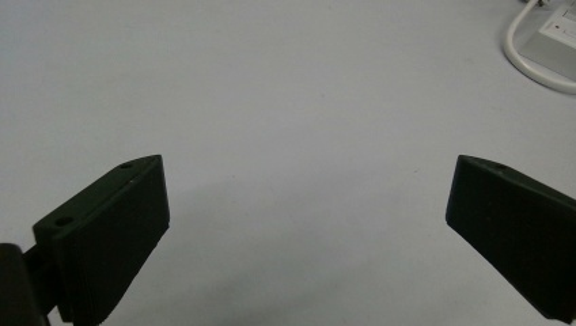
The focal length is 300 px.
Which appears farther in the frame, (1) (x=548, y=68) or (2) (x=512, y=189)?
(1) (x=548, y=68)

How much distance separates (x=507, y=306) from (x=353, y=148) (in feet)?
0.361

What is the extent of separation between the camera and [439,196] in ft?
0.563

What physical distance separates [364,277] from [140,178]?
11.0cm

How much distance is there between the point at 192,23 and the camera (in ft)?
0.791

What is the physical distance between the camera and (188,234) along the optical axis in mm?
140

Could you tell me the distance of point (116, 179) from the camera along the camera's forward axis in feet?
0.236

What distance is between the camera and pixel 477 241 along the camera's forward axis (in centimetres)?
8.6

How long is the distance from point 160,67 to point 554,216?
21.8 centimetres

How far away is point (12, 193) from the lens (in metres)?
0.139

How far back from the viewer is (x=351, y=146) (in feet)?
0.607

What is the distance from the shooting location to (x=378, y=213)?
159 mm

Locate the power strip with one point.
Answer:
(560, 31)

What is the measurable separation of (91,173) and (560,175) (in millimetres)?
286

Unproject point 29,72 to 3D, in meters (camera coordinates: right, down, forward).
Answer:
(-0.164, -0.057, 0.185)

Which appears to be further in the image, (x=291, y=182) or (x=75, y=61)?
(x=75, y=61)

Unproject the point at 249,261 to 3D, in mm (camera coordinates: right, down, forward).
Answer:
(-18, 45, 136)

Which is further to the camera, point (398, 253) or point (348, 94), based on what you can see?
point (348, 94)
